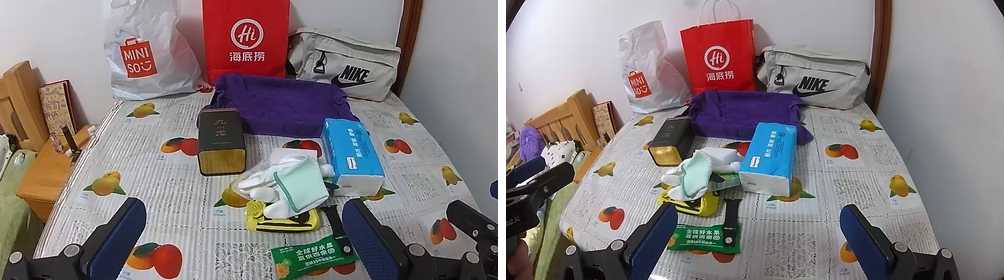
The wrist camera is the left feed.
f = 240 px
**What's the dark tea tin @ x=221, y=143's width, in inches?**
3.1

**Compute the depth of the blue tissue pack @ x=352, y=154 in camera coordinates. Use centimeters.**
37.5

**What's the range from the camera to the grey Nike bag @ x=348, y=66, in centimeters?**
59.9

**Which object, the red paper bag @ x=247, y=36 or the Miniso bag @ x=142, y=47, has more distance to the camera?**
red paper bag

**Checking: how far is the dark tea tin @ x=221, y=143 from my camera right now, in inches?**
15.2

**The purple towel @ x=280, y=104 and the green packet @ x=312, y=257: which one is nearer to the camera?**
green packet

